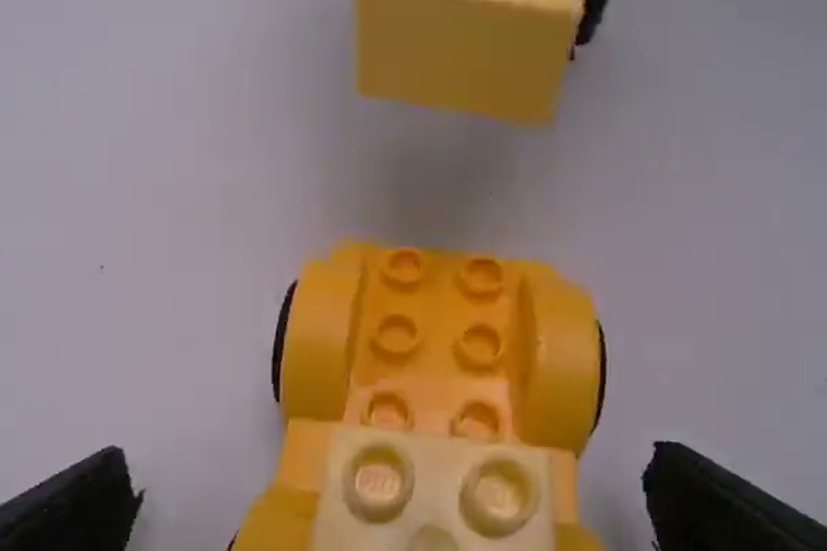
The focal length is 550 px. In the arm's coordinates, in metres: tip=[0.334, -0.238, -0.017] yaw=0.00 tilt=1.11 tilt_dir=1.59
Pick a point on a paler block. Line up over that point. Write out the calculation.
Paler block: at (433, 530)
Where the gripper would land: (391, 475)
Gap right in the image ~ 0.006 m
Gap up in the image ~ -0.013 m
Image right, in the arm's axes = (cos(yaw), sin(yaw)) = (cos(0.00), sin(0.00)) = (1.000, 0.000)
Image up, in the arm's axes = (-sin(yaw), cos(yaw)) = (0.000, 1.000)
Move = gap right * image right + gap up * image up = 0.006 * (1.000, 0.000) + (-0.013) * (0.000, 1.000) = (0.006, -0.013) m
New position = tip + move = (0.334, -0.238) + (0.006, -0.013) = (0.340, -0.251) m
Length of the move = sqrt(0.006**2 + (-0.013)**2) = 0.014 m
Lined up already (within 0.02 m)? 0.014 < 0.02, so yes
